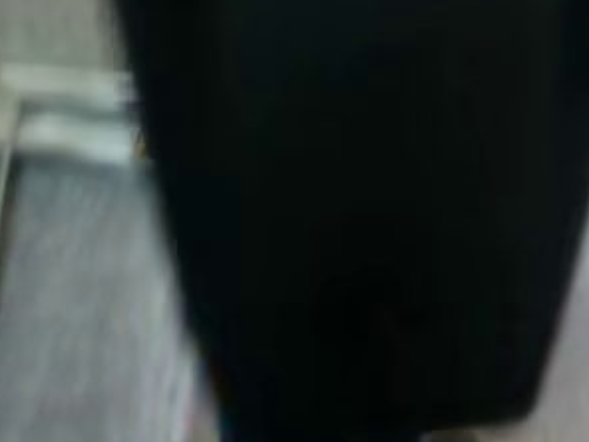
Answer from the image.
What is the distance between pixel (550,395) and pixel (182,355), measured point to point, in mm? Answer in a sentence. The Euclidean distance from pixel (550,395) to pixel (182,355) measures 110 mm.
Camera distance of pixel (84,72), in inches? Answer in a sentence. Relative to the camera, pixel (84,72) sits at a depth of 15.5 in.
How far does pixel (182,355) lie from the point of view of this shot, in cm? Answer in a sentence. Pixel (182,355) is at a depth of 37.5 cm.
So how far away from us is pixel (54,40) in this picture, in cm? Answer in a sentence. Pixel (54,40) appears at a camera distance of 40.1 cm.
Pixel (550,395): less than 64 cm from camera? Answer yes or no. Yes.
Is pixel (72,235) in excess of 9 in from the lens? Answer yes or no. Yes.
